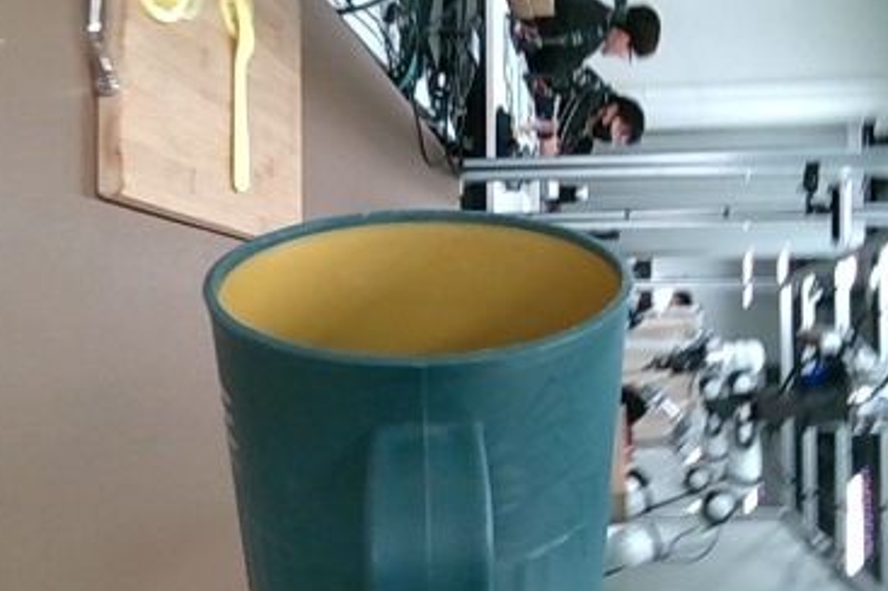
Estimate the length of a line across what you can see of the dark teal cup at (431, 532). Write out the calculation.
Real size ≈ 6.6 cm
Opposite edges: (243, 532), (603, 532)
Size in the image = 603 − 243 = 360 px
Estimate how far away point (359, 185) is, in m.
1.13
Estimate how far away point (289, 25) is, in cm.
86.0
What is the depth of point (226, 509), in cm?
75.5
